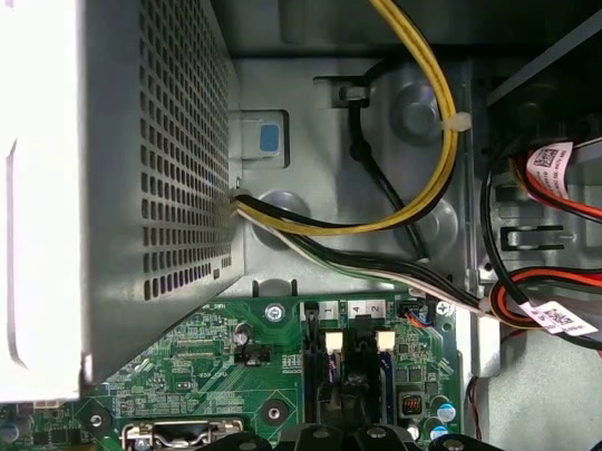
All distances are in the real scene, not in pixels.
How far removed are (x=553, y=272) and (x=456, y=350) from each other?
0.200 feet

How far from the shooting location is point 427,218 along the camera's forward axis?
0.664 ft

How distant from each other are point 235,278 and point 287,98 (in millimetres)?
88

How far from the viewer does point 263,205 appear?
17.5 centimetres

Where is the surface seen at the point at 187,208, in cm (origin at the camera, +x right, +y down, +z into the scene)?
(-2.5, -0.4, 9.8)

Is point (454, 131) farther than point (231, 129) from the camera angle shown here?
No

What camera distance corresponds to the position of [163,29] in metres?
0.082

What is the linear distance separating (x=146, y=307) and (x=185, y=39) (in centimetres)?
6.3

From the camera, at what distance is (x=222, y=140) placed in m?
0.148

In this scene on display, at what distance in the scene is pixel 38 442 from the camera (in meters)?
0.186

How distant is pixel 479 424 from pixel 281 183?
0.475 ft

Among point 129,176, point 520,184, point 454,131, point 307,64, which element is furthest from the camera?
point 307,64

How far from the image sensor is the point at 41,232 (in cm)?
4.8

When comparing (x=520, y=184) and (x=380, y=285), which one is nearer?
(x=520, y=184)

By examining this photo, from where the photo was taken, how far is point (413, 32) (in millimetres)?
119

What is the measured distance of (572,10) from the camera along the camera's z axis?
155mm

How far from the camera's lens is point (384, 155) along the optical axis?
204mm

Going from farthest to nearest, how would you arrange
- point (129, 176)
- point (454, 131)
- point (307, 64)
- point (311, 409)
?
point (307, 64) → point (311, 409) → point (454, 131) → point (129, 176)

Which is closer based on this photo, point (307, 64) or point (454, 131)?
point (454, 131)

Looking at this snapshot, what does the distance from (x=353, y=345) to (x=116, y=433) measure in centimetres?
10.8

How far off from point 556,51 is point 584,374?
0.155m

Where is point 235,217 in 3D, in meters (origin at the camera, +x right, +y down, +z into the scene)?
(-0.026, -0.003, 0.178)

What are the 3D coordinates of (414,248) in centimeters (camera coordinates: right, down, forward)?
(5.2, 1.1, 20.1)
